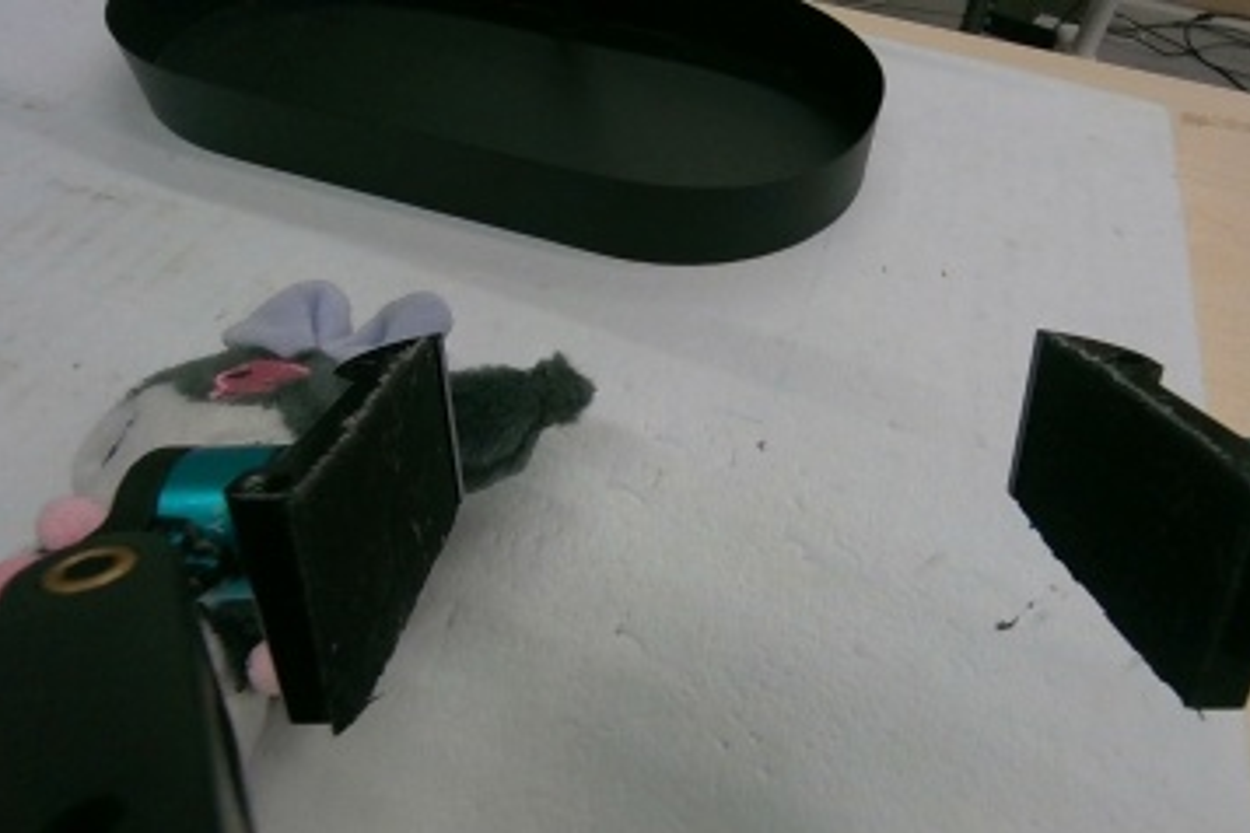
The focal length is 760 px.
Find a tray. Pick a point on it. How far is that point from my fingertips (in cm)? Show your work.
Where the fingertips would meet: at (734, 463), depth ≈ 11.2 cm
Tray: at (642, 131), depth ≈ 30.0 cm
Forward = object depth - fingertip depth = 30.0 - 11.2 = 18.8 cm
Right of the fingertips ≈ -2.2 cm
Down from the fingertips ≈ -12.0 cm
Distance = sqrt(forward^2 + right^2 + down^2) = sqrt(18.8^2 + (-2.2)^2 + (-12.0)^2) = 22.4 cm
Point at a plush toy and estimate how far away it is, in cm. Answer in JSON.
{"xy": [246, 393], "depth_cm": 13.9}
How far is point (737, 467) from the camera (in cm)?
20.0
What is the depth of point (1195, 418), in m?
0.08
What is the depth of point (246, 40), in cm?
32.7
